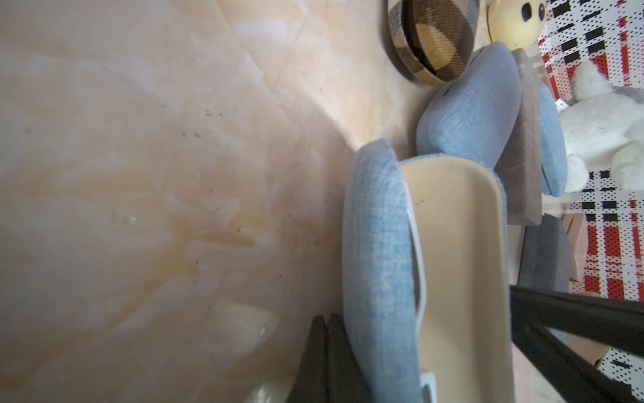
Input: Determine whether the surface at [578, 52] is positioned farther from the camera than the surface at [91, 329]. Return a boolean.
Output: True
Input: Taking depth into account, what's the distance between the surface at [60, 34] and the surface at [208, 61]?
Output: approx 3.6 cm
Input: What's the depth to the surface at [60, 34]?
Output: The surface at [60, 34] sits about 6.1 cm away.
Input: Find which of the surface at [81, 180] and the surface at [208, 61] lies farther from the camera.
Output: The surface at [208, 61], by depth.
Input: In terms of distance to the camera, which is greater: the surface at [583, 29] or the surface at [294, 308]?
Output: Looks like the surface at [583, 29].
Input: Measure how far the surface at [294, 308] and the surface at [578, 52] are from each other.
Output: Approximately 73.6 cm.
